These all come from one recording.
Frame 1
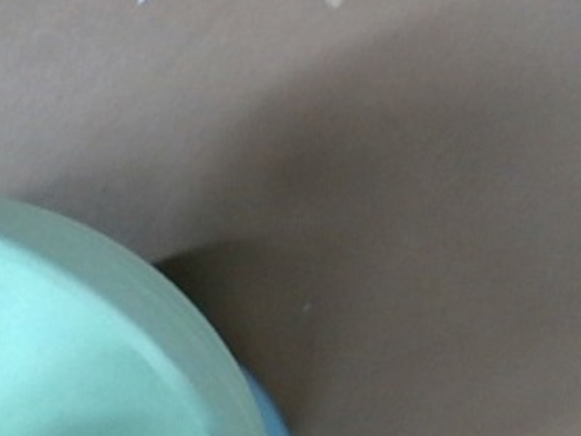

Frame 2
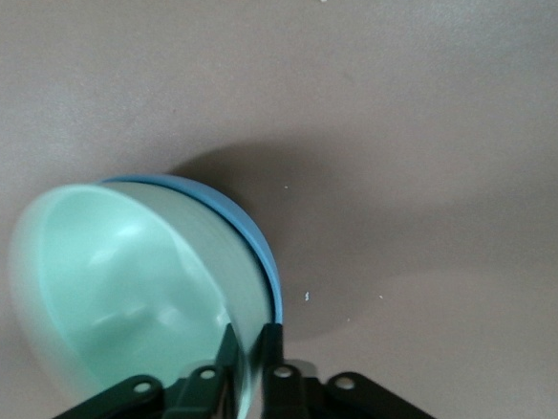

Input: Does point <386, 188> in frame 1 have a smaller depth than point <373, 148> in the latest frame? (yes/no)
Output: no
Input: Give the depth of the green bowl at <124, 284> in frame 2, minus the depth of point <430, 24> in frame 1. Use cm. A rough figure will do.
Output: -3
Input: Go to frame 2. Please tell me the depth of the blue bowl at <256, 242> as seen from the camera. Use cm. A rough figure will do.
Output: 16
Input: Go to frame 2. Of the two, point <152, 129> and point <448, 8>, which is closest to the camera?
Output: point <448, 8>
